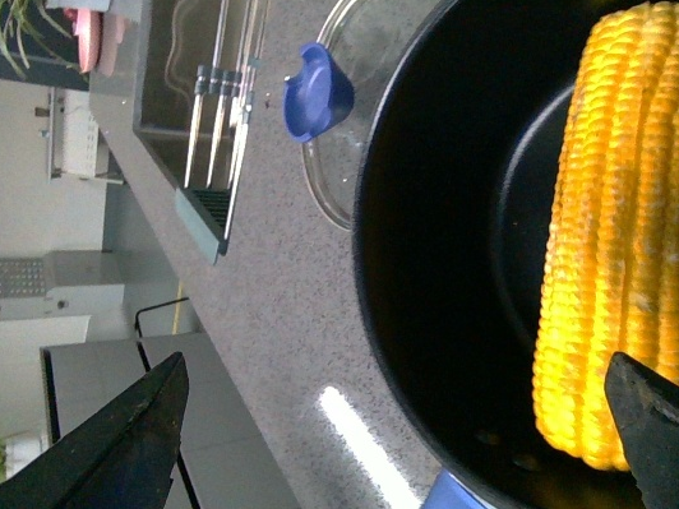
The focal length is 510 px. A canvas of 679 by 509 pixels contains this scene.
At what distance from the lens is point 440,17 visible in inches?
6.91

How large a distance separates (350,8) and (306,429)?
1.073ft

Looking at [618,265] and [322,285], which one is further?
[322,285]

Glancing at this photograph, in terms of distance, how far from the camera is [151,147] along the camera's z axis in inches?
35.03

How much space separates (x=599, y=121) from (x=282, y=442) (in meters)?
0.374

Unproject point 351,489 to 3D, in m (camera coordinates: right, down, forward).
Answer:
(0.009, 0.167, 0.361)

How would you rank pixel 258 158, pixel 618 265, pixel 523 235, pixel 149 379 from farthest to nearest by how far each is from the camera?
pixel 258 158, pixel 523 235, pixel 618 265, pixel 149 379

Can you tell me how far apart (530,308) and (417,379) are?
7.1 cm

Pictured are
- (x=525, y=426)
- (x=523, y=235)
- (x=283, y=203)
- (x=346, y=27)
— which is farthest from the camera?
(x=283, y=203)

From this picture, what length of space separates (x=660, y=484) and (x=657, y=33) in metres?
0.149

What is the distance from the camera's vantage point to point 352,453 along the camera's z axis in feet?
1.186

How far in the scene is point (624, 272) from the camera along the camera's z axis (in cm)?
16.5

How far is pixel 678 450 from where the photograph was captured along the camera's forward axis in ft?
0.263

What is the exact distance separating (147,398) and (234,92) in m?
0.604

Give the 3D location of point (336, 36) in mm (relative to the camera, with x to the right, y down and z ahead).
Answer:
(-2, -166, 385)

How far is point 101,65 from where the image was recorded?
1.296m

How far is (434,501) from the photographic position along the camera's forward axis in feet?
0.607

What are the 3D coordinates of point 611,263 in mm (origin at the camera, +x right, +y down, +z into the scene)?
(91, 3, 167)

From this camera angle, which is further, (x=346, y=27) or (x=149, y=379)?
(x=346, y=27)

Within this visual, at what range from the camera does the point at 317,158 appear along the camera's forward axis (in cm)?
40.7

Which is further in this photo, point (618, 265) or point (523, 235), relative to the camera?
point (523, 235)

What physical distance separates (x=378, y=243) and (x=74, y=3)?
125.5 centimetres

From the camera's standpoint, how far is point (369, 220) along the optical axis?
0.219 m
